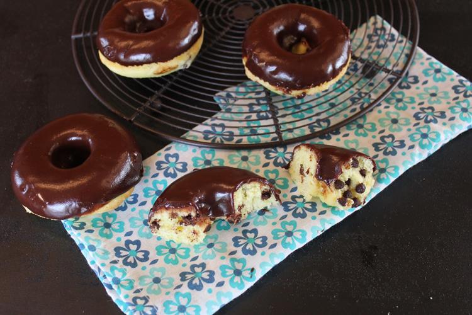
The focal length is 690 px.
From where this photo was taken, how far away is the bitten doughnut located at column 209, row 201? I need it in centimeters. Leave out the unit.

41.0

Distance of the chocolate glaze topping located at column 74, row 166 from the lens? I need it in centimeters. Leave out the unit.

44.1

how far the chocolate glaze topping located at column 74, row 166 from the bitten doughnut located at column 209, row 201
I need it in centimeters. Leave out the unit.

9.5

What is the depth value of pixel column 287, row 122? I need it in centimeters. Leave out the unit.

46.1

